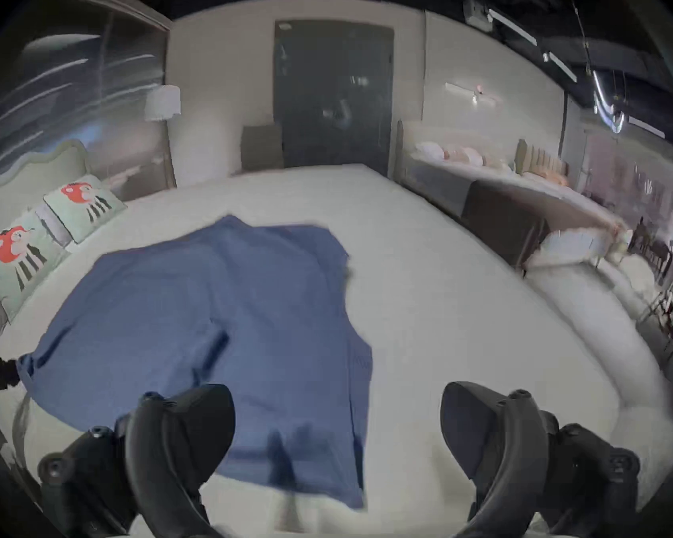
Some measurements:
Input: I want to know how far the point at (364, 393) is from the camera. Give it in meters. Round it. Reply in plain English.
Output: The point at (364, 393) has a depth from the camera of 0.19 m.
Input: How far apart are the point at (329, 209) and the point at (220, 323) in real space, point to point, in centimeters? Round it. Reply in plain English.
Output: The point at (220, 323) lies at a distance from the point at (329, 209) of about 43 cm.
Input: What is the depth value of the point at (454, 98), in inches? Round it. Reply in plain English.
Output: The distance from the camera to the point at (454, 98) is 90 in.
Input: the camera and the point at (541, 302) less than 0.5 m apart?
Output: yes
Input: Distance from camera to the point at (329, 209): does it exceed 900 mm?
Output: no
